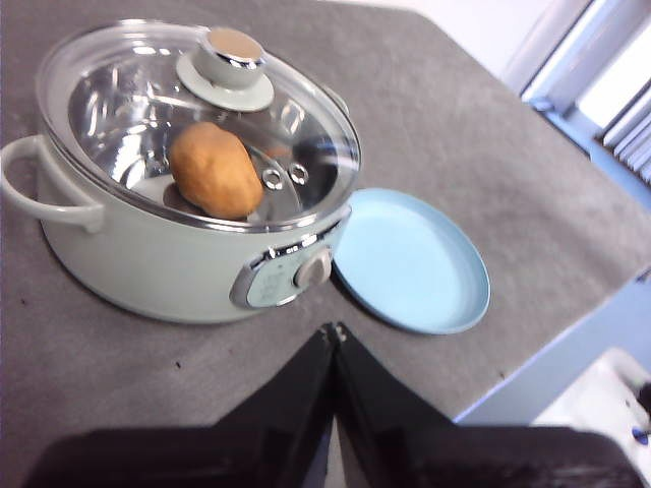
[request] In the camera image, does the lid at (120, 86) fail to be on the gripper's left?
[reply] No.
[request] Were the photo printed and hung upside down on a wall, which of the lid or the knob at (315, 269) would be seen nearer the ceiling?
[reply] The knob.
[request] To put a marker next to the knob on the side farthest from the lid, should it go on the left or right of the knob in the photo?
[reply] Right.
